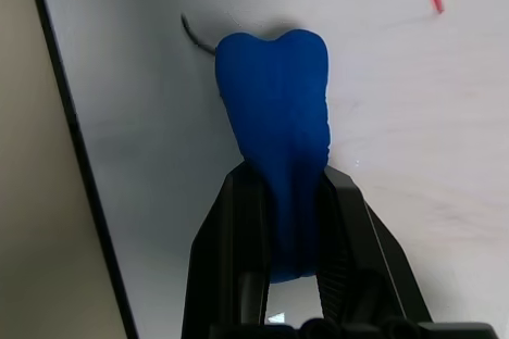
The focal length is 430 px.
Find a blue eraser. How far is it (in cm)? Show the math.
Location: (271, 80)
Endpoints: (270, 42), (284, 280)
Apparent span = √((284 − 270)² + (280 − 42)²) = 238 px
Actual span ≈ 6.6 cm
Depth = focal length × actual span ÷ apparent span = 430 × 6.6 ÷ 238 = 11.9 cm
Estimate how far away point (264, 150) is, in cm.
11.4
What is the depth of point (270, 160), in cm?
11.3
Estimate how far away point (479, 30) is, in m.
0.145
